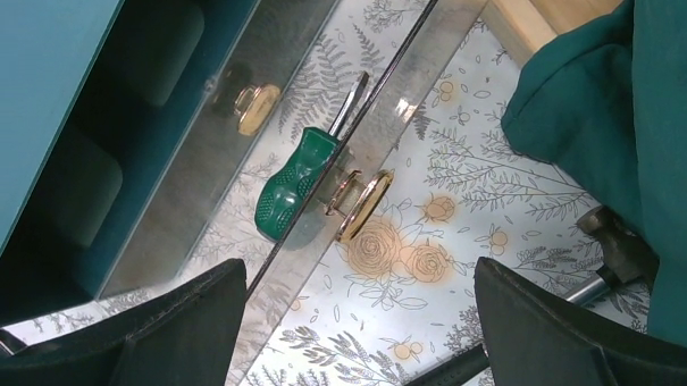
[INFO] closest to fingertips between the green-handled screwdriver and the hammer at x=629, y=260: green-handled screwdriver
